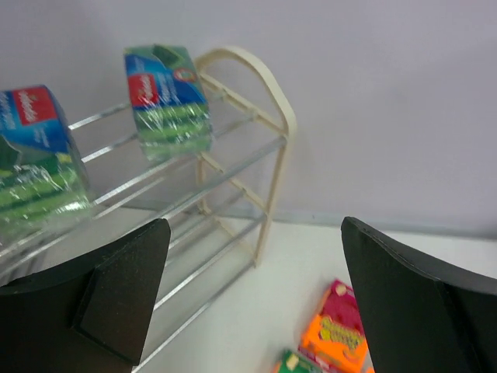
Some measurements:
1. Relative to the camera, where is the green sponge pack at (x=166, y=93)? Axes are x right, y down, z forward; units are inches.
(-3.2, -3.5, 11.4)
